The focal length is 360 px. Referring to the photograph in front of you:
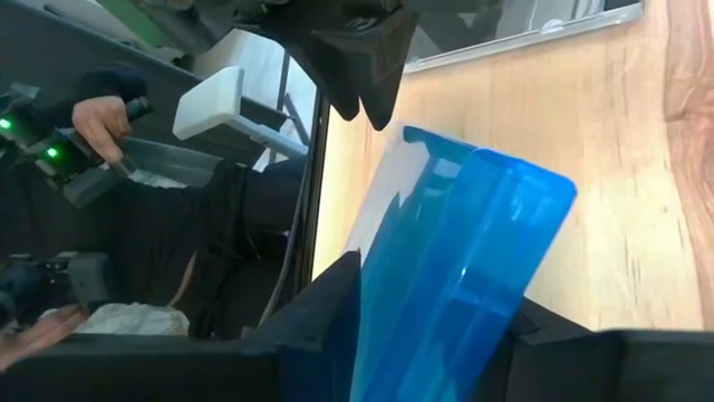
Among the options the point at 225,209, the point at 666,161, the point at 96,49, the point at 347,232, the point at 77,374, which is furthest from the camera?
the point at 96,49

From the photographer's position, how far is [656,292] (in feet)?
0.429

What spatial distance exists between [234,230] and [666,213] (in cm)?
67.2

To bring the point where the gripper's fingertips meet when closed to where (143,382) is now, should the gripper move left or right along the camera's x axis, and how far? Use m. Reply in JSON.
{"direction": "left", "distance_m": 0.033}

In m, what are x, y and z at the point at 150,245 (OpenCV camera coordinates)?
(-0.371, 0.074, 0.621)

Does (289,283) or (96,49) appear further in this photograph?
(96,49)

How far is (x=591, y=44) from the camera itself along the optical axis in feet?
0.535

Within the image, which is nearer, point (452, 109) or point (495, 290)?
point (495, 290)

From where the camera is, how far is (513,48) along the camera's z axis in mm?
191

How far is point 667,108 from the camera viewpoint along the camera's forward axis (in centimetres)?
13.9

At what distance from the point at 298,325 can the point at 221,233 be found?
674 millimetres

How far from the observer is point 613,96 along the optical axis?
0.153 metres

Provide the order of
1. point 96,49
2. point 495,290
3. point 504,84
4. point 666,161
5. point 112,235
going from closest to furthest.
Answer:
point 495,290, point 666,161, point 504,84, point 112,235, point 96,49

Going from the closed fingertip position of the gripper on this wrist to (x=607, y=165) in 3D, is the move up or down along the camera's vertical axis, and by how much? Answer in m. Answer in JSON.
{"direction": "up", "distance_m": 0.034}

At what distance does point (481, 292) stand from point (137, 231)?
685 millimetres

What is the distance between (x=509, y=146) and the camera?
7.17 inches

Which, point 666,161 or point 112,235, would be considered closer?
point 666,161

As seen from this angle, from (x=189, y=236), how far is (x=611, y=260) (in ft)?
2.173

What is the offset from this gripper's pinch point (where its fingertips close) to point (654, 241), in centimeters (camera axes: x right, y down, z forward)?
(9.8, -0.4, 2.5)

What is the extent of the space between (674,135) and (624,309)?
0.069 m

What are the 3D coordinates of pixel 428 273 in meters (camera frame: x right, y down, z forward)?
(0.013, 0.015, 0.074)

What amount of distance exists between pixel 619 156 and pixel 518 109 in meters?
0.053

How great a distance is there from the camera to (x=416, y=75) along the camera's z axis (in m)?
0.237

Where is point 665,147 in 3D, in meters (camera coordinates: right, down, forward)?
(0.116, -0.021, 0.137)

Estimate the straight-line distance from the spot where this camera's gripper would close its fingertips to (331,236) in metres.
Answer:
0.160

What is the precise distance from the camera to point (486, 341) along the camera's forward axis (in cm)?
6.2

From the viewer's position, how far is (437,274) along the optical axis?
7.0 centimetres
